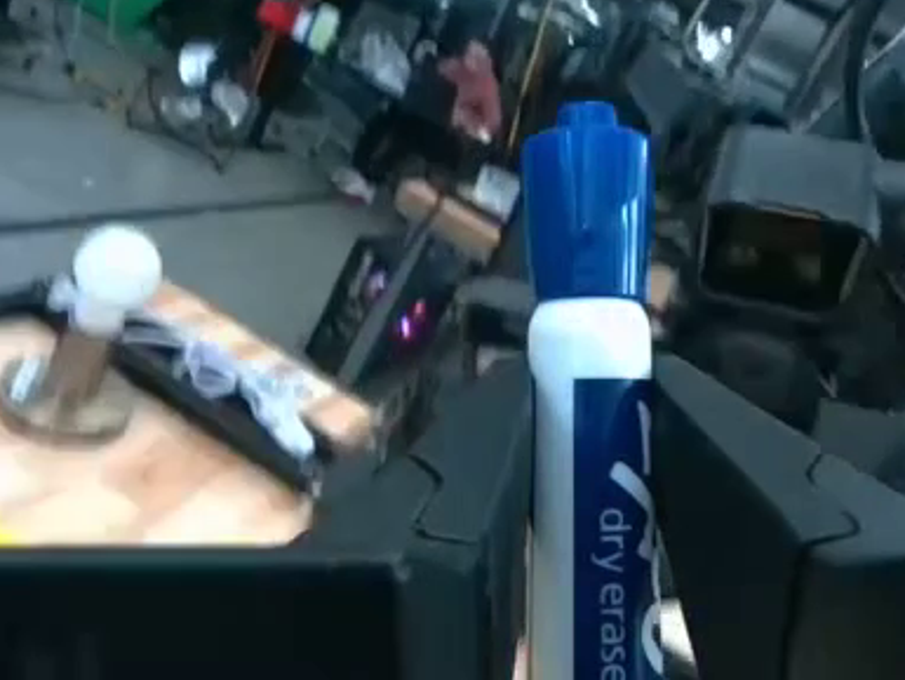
Operator: Looking at a transparency of this image from the side where it reads correctly, is the blue marker at x=595, y=561 to the left or right?
Robot: Right.
Operator: In a y-up frame laid over the photo, is the y component of the offset vector from the blue marker at x=595, y=561 toward the blue cap at x=584, y=163 negative or positive?
Robot: Positive.
